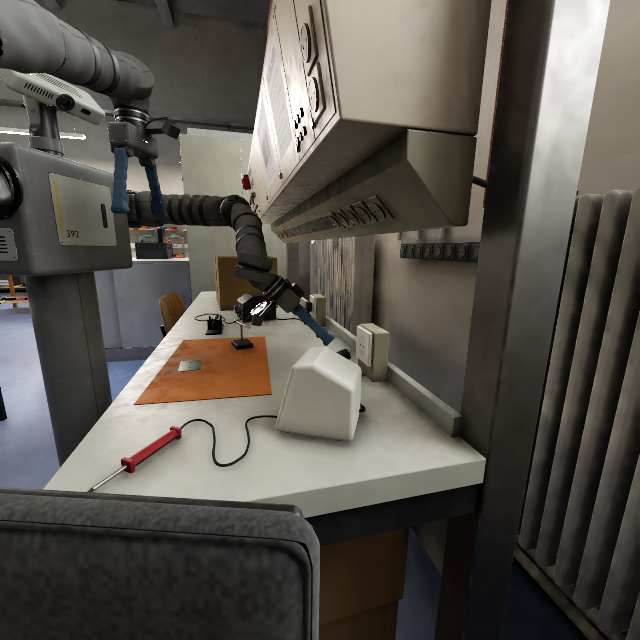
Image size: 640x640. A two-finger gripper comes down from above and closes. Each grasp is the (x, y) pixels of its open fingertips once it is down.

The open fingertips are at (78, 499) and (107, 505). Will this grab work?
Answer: No

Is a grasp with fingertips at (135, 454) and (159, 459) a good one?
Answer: Yes

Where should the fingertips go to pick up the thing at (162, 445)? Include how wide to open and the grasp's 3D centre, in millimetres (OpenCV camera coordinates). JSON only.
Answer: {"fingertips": [[145, 444], [178, 449]], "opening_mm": 59, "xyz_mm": [-253, 203, 512]}

